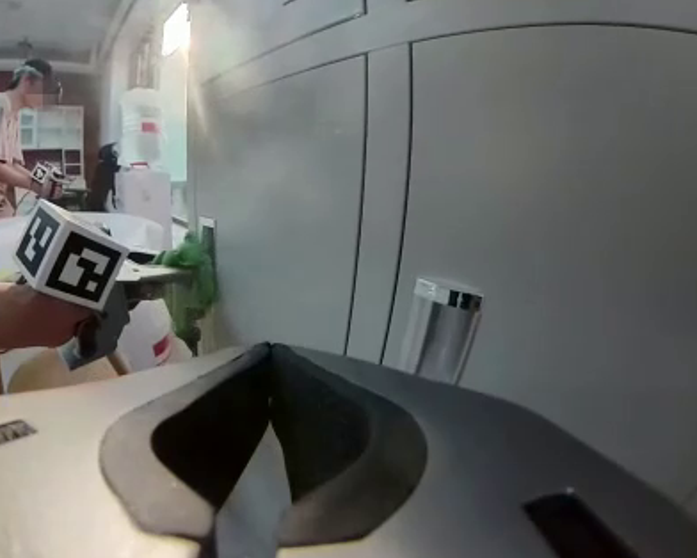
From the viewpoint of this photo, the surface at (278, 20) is 16.5 centimeters away.
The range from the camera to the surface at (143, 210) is 117.1 centimeters.
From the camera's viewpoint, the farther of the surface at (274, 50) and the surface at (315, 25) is the surface at (274, 50).
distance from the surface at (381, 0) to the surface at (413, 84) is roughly 6.8 centimeters
